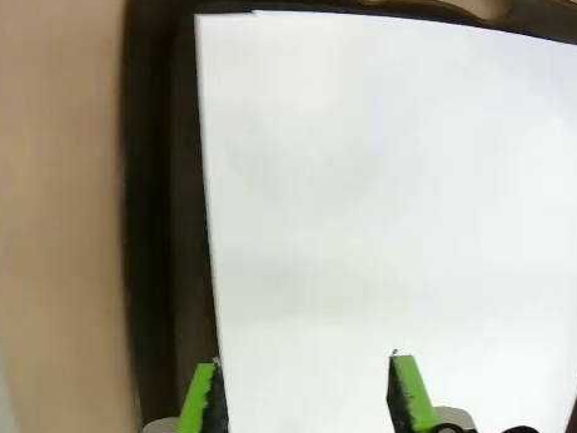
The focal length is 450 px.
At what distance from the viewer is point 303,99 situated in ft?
0.693

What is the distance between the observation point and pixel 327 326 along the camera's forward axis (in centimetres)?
23.3

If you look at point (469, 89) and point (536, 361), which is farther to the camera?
point (536, 361)

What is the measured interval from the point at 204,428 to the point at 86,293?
0.147 metres

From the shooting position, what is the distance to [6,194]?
21.4 centimetres

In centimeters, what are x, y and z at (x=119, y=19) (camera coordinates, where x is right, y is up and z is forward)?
(-8.3, 9.9, 20.0)

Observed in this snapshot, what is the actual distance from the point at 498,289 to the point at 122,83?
22.3 centimetres

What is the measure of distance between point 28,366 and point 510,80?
32.1 cm

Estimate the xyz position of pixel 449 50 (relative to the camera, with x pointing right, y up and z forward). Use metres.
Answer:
(0.081, 0.085, 0.208)

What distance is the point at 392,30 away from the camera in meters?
0.206

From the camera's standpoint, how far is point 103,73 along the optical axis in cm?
20.5

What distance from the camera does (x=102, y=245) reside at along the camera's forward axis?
222 millimetres

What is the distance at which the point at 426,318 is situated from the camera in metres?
0.234

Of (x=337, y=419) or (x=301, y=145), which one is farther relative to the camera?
(x=337, y=419)

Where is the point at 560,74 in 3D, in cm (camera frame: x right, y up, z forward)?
(14.8, 8.1, 21.0)

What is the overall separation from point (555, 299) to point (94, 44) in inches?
11.45

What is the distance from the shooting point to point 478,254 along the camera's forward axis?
228mm

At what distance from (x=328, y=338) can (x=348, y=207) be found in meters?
0.072

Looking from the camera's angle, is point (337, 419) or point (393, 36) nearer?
point (393, 36)

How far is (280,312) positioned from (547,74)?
0.195m

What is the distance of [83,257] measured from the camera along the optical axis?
0.223m
